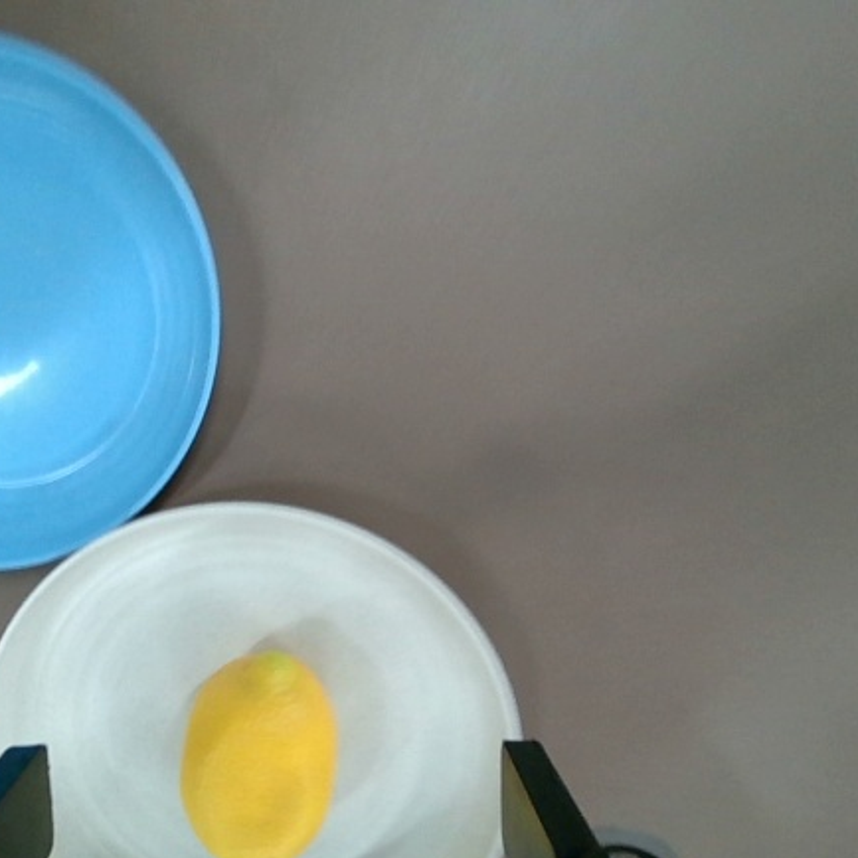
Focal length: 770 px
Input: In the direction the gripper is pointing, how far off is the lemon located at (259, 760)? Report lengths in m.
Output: About 0.109 meters
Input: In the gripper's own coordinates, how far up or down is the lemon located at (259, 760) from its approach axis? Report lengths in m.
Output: Down: 0.056 meters
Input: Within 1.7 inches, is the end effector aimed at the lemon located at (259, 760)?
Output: No
